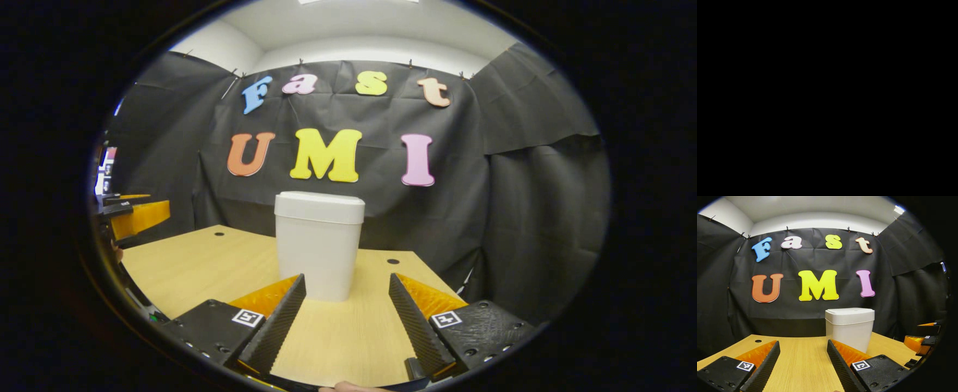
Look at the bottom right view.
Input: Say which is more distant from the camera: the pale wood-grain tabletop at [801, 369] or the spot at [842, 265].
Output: spot at [842, 265]
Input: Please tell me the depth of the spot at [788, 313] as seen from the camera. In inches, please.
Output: 28.0
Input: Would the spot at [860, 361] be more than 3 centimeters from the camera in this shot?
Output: Yes
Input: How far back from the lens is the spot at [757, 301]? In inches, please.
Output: 25.4
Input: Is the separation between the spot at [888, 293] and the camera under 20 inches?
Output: No
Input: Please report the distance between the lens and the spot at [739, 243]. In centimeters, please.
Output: 62.6
